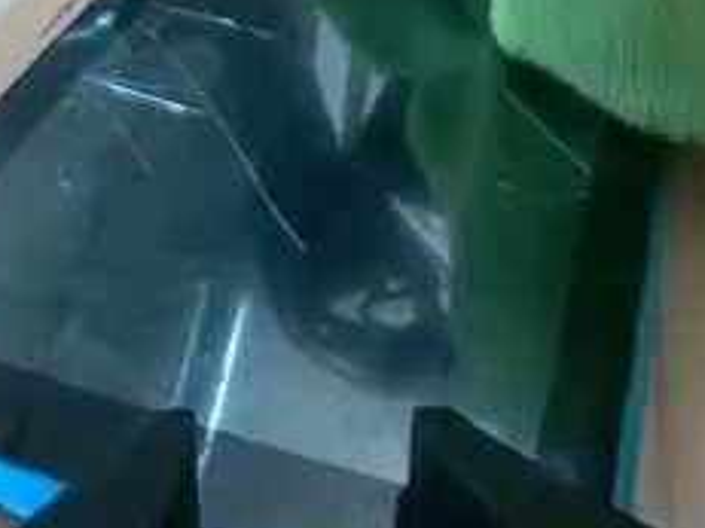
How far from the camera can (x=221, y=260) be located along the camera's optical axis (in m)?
0.147

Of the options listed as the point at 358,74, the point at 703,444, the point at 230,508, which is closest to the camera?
the point at 230,508

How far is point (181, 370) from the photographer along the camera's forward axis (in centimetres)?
13.1

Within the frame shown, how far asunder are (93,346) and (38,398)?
0.011 m

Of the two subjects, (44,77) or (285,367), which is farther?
(44,77)

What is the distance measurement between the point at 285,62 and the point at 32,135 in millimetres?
51

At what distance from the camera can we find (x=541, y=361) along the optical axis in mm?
139

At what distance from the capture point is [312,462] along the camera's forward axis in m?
0.122

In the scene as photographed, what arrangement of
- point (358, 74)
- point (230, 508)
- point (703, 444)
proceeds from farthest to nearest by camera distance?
point (358, 74), point (703, 444), point (230, 508)

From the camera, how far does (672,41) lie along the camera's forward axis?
170 millimetres

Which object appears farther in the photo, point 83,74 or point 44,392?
point 83,74

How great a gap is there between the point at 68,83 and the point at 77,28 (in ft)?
0.063

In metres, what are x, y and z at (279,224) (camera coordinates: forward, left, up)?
(0.154, 0.012, 0.006)

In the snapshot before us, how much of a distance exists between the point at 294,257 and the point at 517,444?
0.043 metres

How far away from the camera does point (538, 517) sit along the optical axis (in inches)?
3.19

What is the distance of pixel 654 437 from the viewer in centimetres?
14.8

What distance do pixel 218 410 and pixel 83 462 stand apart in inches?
0.73

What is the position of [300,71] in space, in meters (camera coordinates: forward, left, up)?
(0.186, 0.010, 0.036)

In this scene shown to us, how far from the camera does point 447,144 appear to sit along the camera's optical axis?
0.567ft

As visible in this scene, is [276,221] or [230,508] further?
[276,221]

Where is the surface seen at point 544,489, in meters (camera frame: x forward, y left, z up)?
(0.087, -0.016, -0.019)

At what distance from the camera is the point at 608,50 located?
0.568 ft

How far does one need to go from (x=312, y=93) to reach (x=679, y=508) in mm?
92
